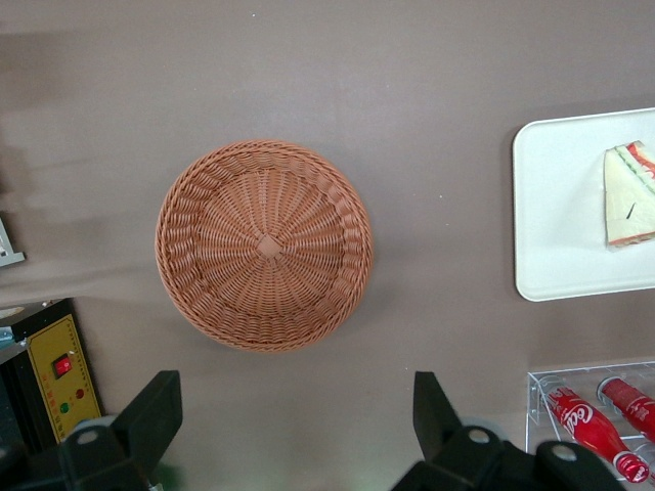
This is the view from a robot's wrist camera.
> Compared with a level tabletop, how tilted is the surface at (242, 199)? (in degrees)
1
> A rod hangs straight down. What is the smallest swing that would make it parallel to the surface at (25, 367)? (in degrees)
0
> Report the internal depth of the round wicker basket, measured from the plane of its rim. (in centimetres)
4
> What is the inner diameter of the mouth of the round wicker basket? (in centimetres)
27
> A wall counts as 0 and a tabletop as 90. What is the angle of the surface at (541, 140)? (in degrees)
89
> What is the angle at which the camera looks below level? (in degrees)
79
